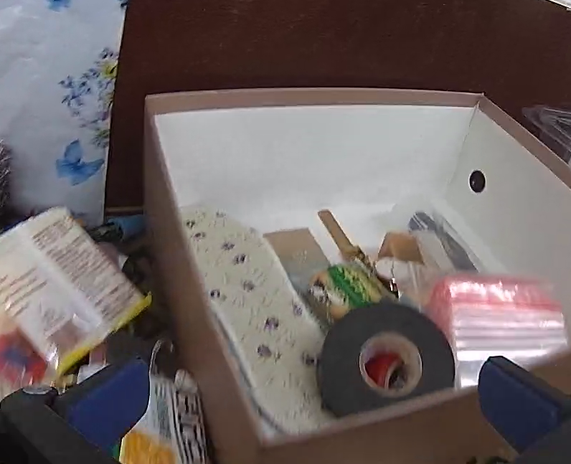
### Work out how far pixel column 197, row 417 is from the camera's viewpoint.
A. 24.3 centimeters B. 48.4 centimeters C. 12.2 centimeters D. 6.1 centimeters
A

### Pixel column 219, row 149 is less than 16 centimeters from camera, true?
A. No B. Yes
A

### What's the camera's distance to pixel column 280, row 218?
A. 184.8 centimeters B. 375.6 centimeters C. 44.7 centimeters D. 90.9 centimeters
C

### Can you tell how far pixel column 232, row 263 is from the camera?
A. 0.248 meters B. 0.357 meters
B

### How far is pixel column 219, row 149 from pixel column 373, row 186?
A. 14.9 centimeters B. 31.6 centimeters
A

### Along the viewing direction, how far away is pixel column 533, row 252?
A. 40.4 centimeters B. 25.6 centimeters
A

